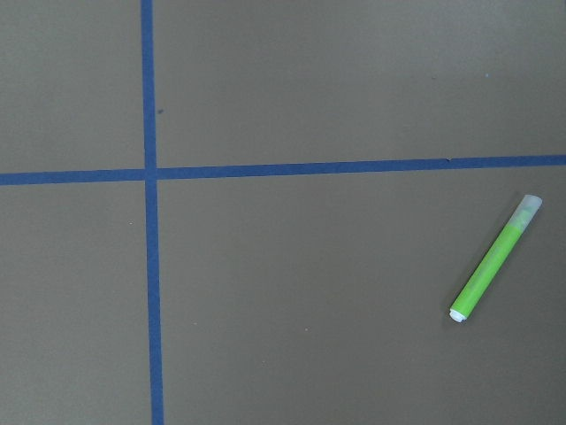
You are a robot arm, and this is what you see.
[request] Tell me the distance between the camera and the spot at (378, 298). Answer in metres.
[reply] 0.368 m
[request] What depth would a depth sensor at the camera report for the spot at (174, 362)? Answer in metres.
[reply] 0.353 m
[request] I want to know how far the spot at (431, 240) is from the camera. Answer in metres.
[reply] 0.375 m
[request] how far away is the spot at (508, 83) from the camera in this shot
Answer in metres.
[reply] 0.388 m
